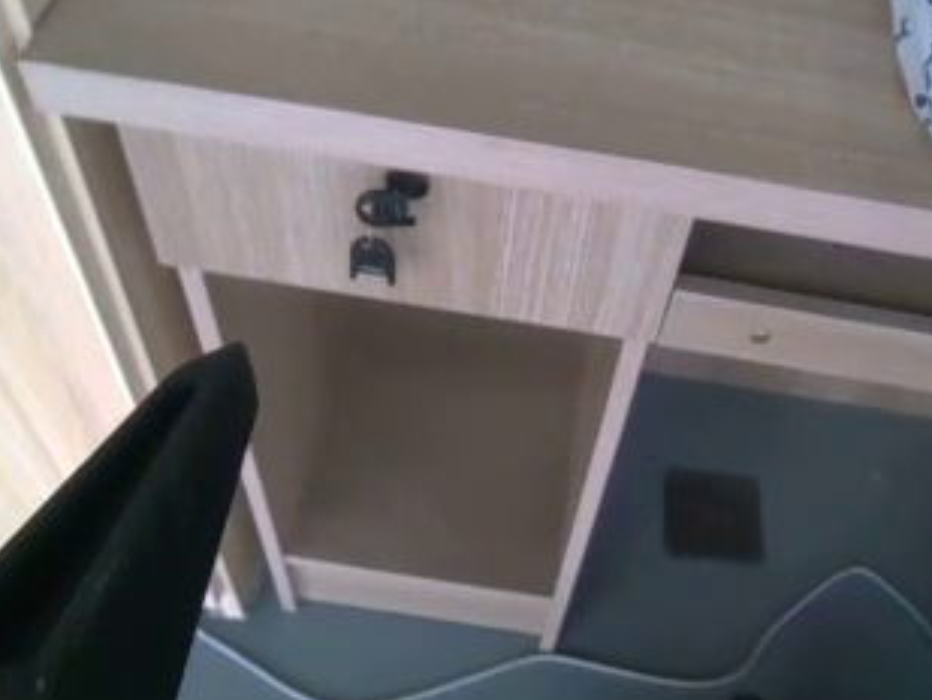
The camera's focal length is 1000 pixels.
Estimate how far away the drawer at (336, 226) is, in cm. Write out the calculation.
True span ≈ 28.6 cm
Endpoints: (139, 194), (672, 281)
Apparent span = √((672 - 139)² + (281 - 194)²) = 540 px
Depth = focal length × true span / apparent span = 1000 × 28.6 / 540 = 53.0 cm
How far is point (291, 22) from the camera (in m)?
0.48
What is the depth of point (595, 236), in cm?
51.0
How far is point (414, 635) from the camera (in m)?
1.04
